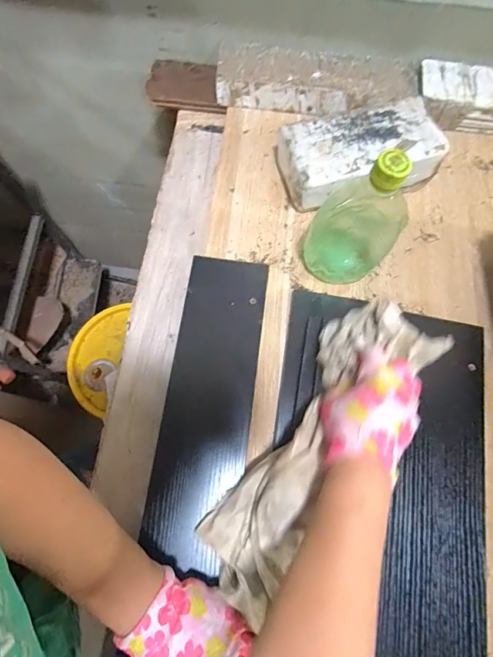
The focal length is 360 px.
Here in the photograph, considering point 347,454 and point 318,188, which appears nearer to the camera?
point 347,454

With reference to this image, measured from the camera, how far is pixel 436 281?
1.588ft

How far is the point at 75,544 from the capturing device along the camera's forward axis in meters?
0.29

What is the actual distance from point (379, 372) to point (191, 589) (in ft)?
0.85

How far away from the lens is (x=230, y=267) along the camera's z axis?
0.47 m

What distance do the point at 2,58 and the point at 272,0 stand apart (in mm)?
454

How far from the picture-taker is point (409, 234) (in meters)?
0.50

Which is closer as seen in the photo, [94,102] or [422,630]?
[422,630]

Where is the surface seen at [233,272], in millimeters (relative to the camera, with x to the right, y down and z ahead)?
(-16, -71, 462)

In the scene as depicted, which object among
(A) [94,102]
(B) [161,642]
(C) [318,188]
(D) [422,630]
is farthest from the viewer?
(A) [94,102]

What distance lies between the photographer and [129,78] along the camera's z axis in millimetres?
605

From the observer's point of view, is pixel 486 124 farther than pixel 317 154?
Yes

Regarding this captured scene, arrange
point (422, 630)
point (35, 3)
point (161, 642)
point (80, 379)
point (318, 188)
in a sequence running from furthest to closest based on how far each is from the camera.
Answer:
point (80, 379), point (35, 3), point (318, 188), point (422, 630), point (161, 642)

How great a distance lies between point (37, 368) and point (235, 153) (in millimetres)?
756

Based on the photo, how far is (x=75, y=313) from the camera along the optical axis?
104.9 cm

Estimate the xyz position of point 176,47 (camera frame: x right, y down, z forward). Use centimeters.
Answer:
(-10.7, -43.2, 56.0)

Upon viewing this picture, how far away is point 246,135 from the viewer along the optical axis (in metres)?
0.54

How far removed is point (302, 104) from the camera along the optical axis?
533 millimetres

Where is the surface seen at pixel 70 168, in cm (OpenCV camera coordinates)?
(-40.2, -36.6, 83.4)

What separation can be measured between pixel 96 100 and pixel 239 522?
713 mm

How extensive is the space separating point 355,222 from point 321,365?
0.16 metres

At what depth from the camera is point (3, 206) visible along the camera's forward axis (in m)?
0.93

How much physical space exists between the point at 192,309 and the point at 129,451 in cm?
18.1
